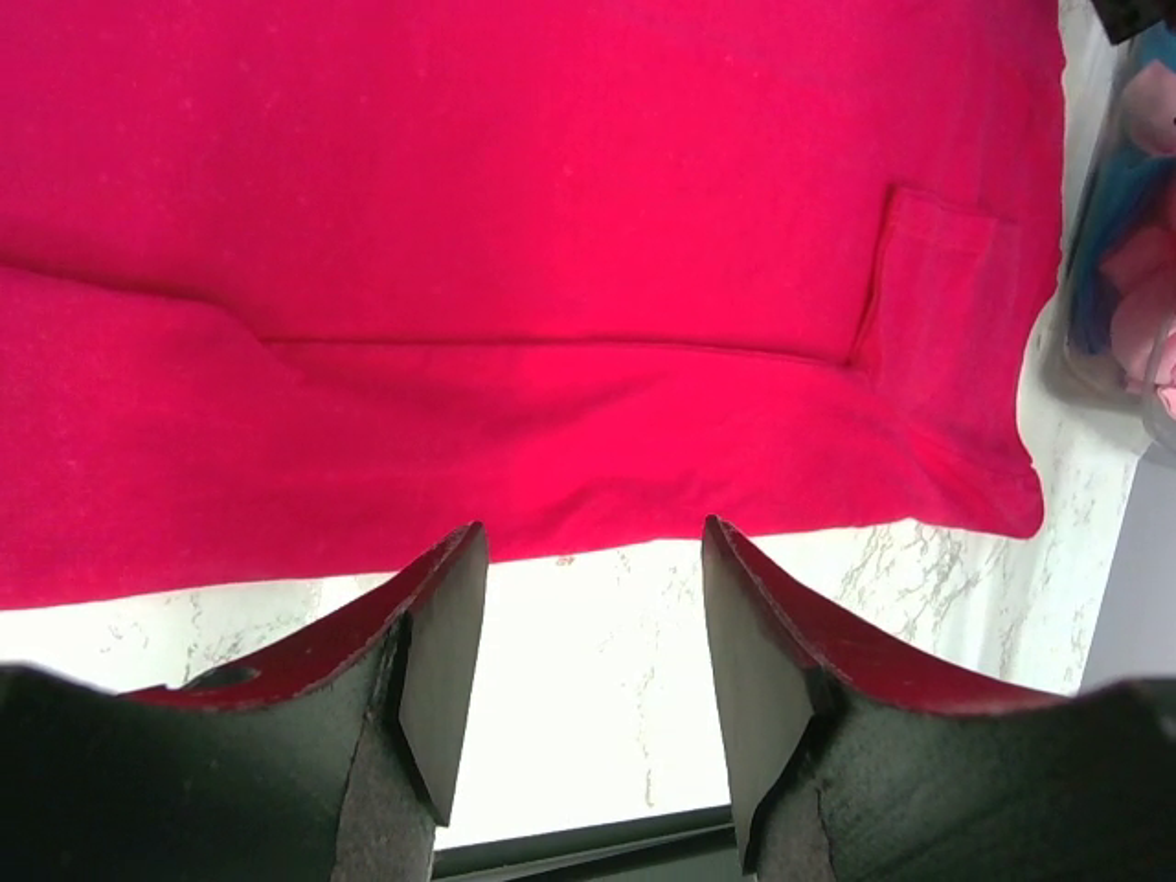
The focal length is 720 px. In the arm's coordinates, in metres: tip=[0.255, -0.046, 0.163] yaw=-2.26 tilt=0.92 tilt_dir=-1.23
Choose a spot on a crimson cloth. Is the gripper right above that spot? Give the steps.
Crimson cloth: pixel (370, 274)
Going straight down, the gripper lands at: (369, 450)
Gap right in the picture ≈ 0.003 m
Gap up in the picture ≈ 0.065 m
Picture right, in the arm's axes = (cos(yaw), sin(yaw)) = (cos(-2.26), sin(-2.26)) = (-0.636, -0.772)
Picture up, in the arm's axes = (-sin(yaw), cos(yaw)) = (0.772, -0.636)
Move = gap right × picture right + gap up × picture up = 0.003 × (-0.636, -0.772) + 0.065 × (0.772, -0.636) = (0.048, -0.044) m
Goal = tip + move = (0.255, -0.046) + (0.048, -0.044) = (0.303, -0.090) m
Length of the move = √(0.048² + (-0.044)²) = 0.065 m
Lined up (within 0.02 m)? 0.065 ≥ 0.02, so no
